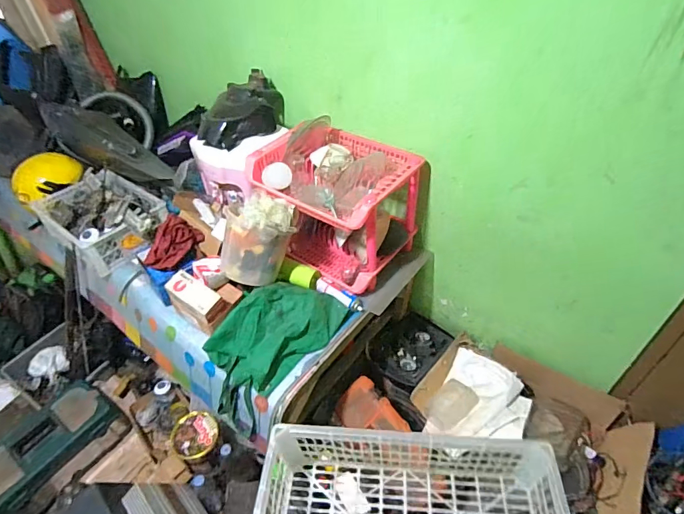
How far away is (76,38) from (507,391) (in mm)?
2201

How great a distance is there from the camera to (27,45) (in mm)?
1853

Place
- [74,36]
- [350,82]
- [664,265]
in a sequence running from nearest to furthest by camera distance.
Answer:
1. [664,265]
2. [350,82]
3. [74,36]

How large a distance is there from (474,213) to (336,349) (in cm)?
57.5

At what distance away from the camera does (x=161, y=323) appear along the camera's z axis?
126.9 centimetres

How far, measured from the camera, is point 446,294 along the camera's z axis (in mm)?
1471

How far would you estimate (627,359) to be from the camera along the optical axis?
3.879 ft

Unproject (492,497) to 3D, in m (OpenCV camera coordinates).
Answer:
(0.241, 0.386, 0.643)

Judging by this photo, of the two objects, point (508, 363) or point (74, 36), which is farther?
point (74, 36)

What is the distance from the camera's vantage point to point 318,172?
115.0 cm

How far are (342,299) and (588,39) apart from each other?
849 mm

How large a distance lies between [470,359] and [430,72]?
948 mm

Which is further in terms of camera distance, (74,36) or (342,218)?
(74,36)

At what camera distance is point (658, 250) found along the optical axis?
0.932 meters

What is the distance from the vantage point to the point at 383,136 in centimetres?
122.8

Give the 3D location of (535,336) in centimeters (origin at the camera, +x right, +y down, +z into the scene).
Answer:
(65.1, 26.8, 134.9)

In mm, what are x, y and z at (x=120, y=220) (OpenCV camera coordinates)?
(-749, -123, 1355)

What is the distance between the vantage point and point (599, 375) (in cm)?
126.7

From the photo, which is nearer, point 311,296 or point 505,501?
point 505,501

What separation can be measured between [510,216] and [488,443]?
69.9 cm

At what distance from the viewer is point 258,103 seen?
4.183 feet

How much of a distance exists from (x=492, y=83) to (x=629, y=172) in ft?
1.214

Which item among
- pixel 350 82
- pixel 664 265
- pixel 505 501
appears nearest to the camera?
pixel 505 501
